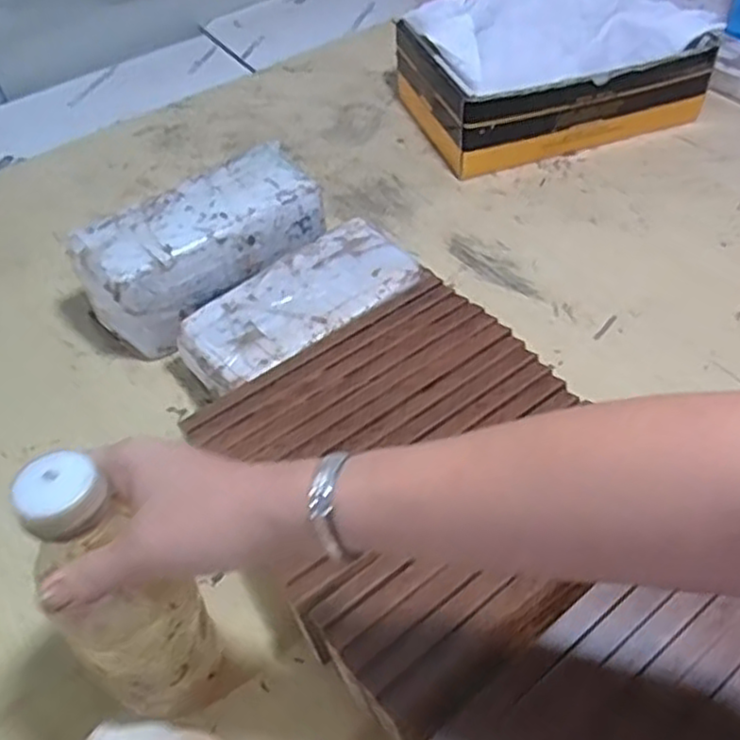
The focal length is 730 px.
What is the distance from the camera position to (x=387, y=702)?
40.1 centimetres

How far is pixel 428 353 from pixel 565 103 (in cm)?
39.2

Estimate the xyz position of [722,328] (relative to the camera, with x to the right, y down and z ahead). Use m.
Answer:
(0.311, -0.036, 0.643)

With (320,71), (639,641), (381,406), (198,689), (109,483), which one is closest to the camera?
(109,483)

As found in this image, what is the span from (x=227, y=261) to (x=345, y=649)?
360 millimetres

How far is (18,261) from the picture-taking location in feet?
2.591

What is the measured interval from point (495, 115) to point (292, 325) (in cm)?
35.3

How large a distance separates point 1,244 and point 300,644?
0.585m

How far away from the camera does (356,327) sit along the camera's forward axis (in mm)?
597

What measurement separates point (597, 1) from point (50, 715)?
90.9cm

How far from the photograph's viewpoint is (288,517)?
31.4 cm

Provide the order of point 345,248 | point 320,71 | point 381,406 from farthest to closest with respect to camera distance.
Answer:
point 320,71
point 345,248
point 381,406

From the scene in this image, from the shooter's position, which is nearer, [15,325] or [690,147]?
[15,325]

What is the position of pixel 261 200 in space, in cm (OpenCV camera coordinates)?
(-9.8, -15.3, 66.0)

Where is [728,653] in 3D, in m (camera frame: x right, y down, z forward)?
(0.192, 0.152, 0.391)

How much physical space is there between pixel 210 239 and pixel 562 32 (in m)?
0.513

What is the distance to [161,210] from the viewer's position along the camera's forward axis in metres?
0.657

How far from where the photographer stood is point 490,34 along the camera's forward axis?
0.843m

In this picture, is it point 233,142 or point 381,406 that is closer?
point 381,406

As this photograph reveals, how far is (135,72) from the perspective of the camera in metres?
1.109

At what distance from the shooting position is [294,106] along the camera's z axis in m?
0.989

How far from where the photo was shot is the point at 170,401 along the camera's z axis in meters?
0.635

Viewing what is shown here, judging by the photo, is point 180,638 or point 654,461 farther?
point 180,638
